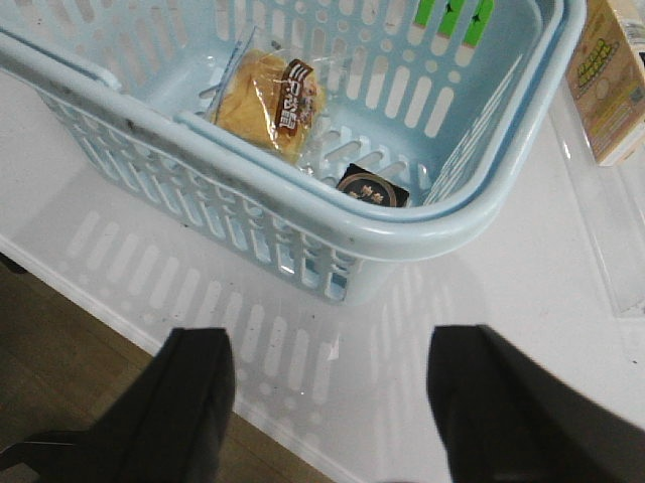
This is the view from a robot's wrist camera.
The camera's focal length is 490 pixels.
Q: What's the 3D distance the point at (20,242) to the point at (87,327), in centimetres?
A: 81.9
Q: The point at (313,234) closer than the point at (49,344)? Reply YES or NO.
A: YES.
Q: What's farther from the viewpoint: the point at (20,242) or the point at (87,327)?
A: point at (87,327)
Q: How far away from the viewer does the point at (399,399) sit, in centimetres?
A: 34.8
